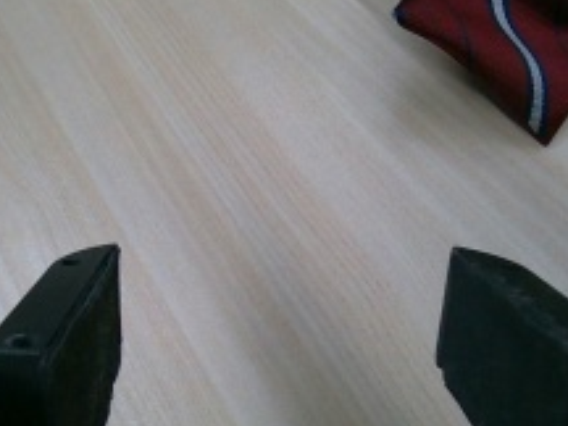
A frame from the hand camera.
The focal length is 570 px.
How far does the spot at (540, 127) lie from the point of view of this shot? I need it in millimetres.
around 175 mm
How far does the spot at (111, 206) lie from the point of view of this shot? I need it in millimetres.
around 186 mm
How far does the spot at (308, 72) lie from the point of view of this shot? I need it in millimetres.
around 197 mm
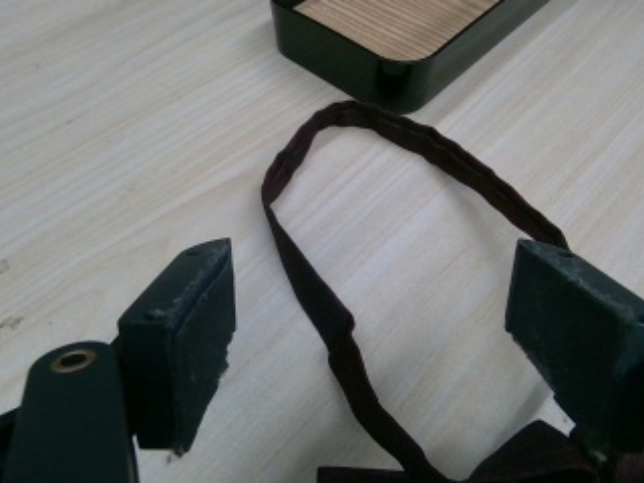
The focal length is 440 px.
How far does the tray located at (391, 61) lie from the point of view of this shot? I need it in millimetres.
around 189 mm
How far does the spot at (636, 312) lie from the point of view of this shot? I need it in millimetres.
around 68 mm
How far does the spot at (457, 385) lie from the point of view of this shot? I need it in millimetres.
around 145 mm
